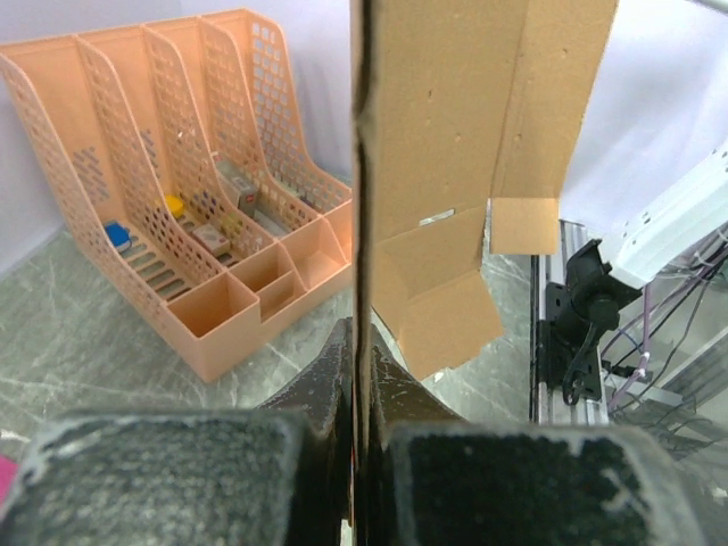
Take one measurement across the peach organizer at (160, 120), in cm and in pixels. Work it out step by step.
Physical size ≈ 42.6 cm
Edges: (130, 27), (266, 342)
Size in pixels = √((266 − 130)² + (342 − 27)²) = 343 px
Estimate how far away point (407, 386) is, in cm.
9.3
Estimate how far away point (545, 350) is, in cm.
61.6
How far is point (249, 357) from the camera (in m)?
0.554
